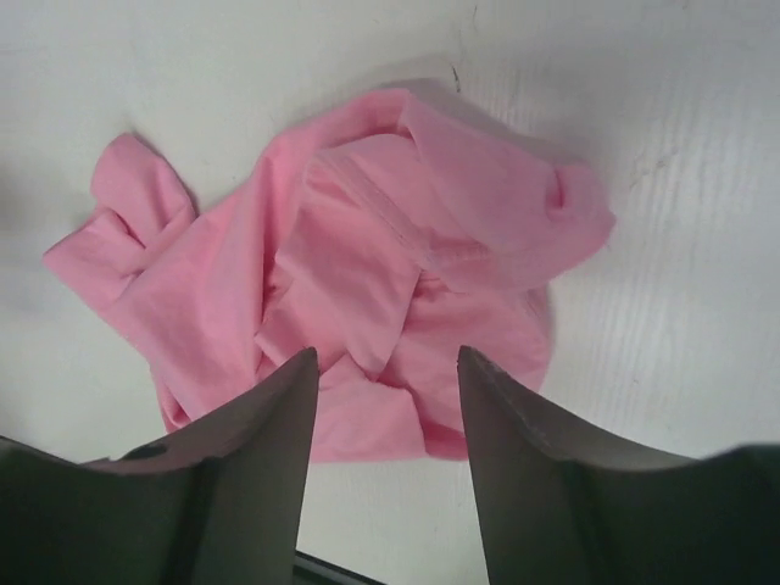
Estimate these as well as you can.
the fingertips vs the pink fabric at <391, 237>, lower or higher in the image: lower
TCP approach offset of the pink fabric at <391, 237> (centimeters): 12.1
